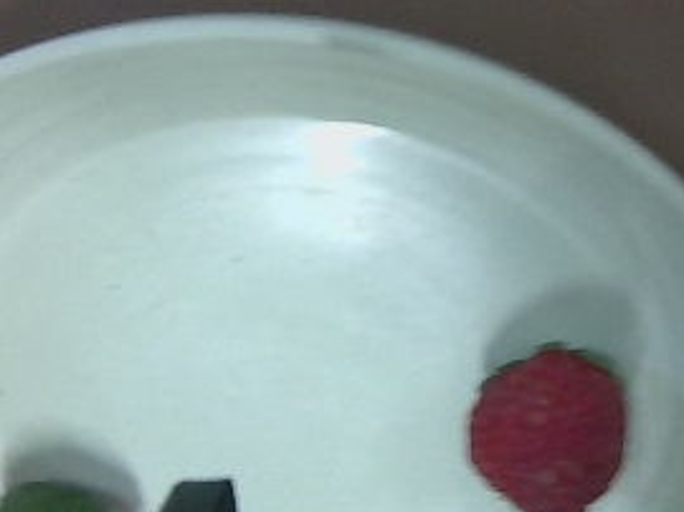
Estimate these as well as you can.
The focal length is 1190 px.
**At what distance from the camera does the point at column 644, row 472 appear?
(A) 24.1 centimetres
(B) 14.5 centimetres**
A

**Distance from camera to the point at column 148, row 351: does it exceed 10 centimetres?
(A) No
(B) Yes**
B

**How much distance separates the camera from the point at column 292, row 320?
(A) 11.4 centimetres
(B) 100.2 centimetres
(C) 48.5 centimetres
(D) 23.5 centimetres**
D

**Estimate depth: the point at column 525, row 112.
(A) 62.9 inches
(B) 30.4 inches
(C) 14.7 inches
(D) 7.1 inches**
D

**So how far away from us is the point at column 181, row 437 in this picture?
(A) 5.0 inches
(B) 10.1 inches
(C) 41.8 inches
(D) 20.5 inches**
B

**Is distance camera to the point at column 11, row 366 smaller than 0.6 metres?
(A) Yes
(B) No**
A

